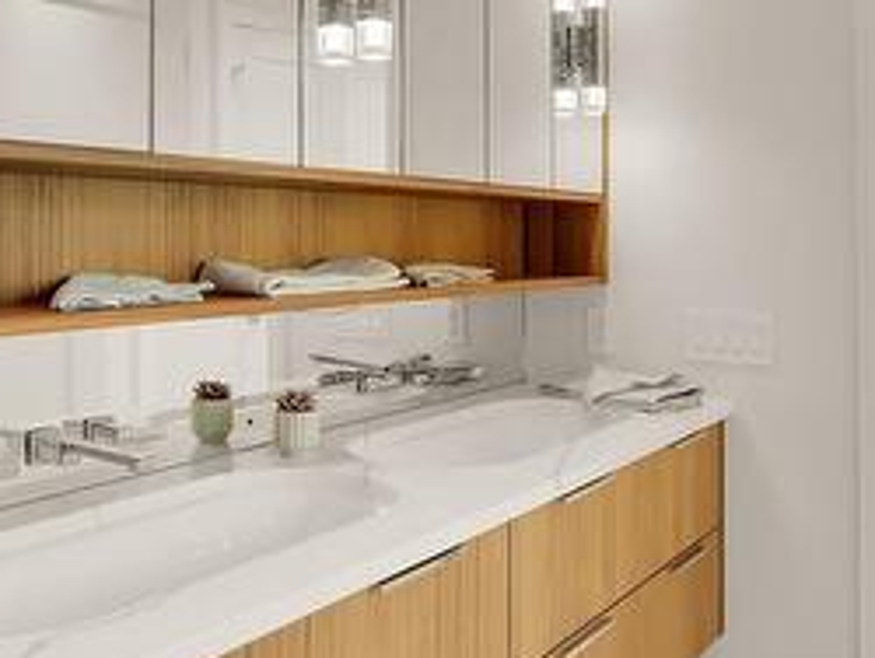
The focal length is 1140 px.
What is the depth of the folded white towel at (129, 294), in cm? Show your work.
Endpoints: (50, 294), (211, 286)
Physical span ≈ 24.1 cm
Span in pixels = √((211 − 50)² + (294 − 286)²) = 161 px
Depth = focal length × physical span ÷ span in pixels = 1140 × 24.1 ÷ 161 = 170.6 cm
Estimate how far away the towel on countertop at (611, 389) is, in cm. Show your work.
Endpoints: (540, 384), (699, 400)
Physical span ≈ 35.6 cm
Span in pixels = √((699 − 540)² + (400 − 384)²) = 160 px
Depth = focal length × physical span ÷ span in pixels = 1140 × 35.6 ÷ 160 = 253.7 cm
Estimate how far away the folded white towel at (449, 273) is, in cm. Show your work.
Endpoints: (402, 273), (495, 273)
Physical span ≈ 19.7 cm
Span in pixels = 495 − 402 = 93 px
Depth = focal length × physical span ÷ span in pixels = 1140 × 19.7 ÷ 93 = 241.5 cm
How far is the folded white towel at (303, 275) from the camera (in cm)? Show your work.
Endpoints: (200, 280), (406, 275)
Physical span ≈ 37.5 cm
Span in pixels = √((406 − 200)² + (280 − 275)²) = 206 px
Depth = focal length × physical span ÷ span in pixels = 1140 × 37.5 ÷ 206 = 207.5 cm
